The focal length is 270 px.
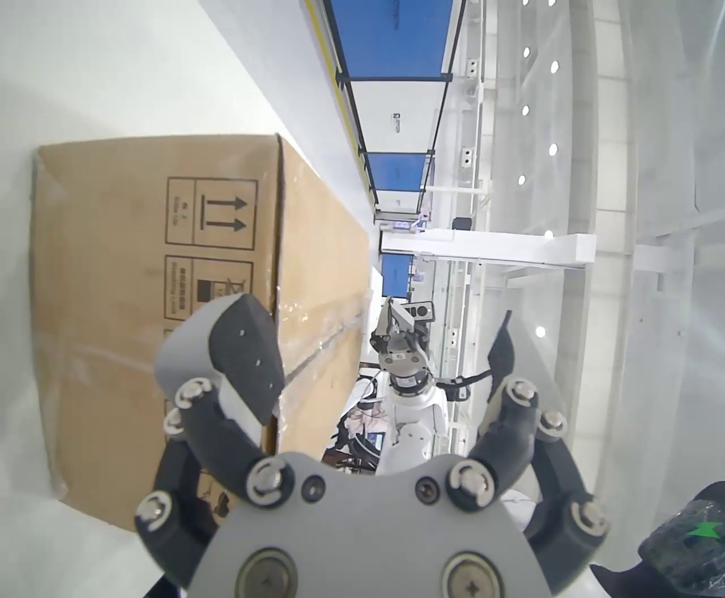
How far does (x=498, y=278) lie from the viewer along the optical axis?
6.603 m

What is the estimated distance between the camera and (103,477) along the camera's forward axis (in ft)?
0.492

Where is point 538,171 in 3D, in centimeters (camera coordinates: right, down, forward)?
(332.2, -252.5, 522.6)

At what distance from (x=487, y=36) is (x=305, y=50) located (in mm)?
5829

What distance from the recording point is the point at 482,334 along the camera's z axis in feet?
21.896

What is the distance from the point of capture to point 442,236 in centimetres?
609.9

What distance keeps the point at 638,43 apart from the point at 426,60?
3933mm

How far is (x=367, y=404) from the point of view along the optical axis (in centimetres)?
223.2

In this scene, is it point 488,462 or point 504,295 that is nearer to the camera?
point 488,462

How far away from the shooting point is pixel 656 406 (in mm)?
3568

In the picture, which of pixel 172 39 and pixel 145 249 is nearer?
pixel 145 249

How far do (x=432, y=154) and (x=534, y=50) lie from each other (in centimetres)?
408.0

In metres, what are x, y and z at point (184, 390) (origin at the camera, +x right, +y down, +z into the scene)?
(-0.053, 0.026, 0.075)

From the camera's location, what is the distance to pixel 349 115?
3.223 metres

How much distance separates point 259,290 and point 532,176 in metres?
6.740

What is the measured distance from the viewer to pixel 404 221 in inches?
251.50

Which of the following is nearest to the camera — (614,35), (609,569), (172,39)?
(172,39)

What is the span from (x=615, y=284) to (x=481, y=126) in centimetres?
411.2

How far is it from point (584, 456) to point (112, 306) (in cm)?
639.4

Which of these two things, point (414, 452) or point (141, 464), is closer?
point (141, 464)

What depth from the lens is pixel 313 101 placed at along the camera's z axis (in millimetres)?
2188

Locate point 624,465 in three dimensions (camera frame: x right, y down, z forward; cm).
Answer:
(407.9, 268.2, 398.0)

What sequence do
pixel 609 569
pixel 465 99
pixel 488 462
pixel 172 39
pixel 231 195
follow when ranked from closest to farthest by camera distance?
pixel 488 462
pixel 231 195
pixel 172 39
pixel 609 569
pixel 465 99
